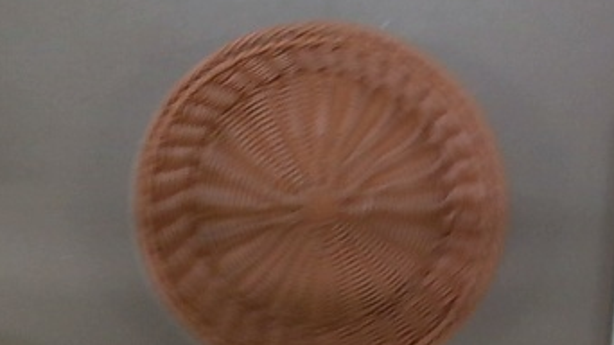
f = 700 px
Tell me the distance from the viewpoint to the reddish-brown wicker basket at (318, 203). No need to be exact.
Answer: 23 inches
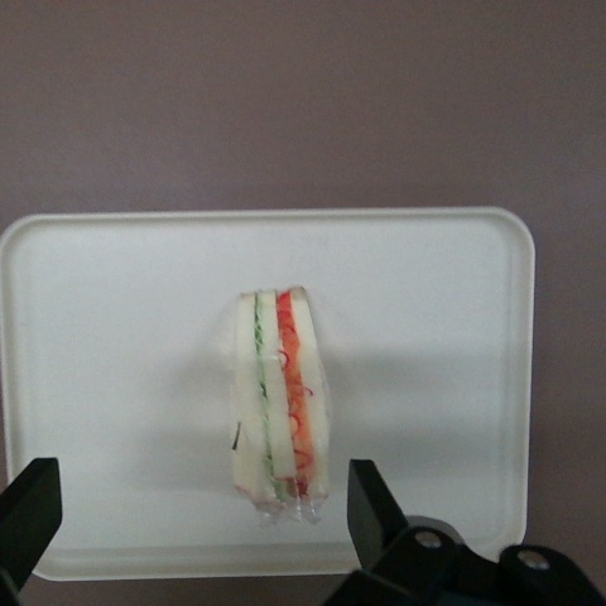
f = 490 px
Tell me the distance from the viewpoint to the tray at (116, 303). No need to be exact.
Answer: 14 inches
